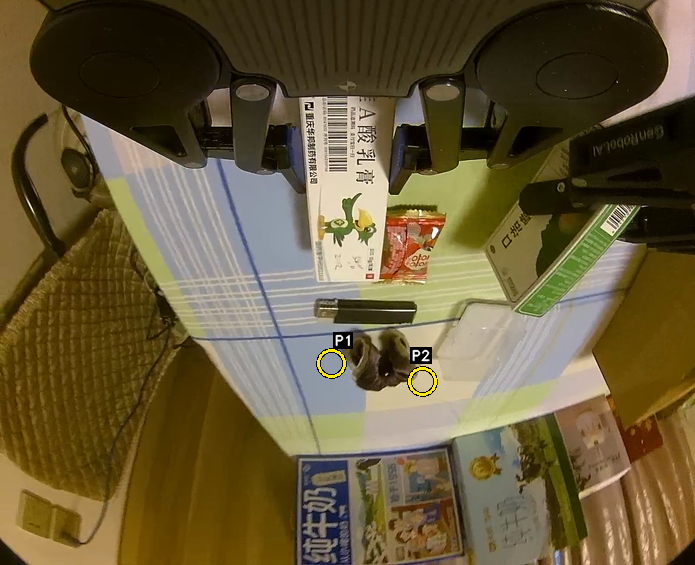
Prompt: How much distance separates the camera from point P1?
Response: ~32.2cm.

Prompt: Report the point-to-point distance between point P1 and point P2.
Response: ~11.4cm.

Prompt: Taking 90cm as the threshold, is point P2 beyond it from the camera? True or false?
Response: False.

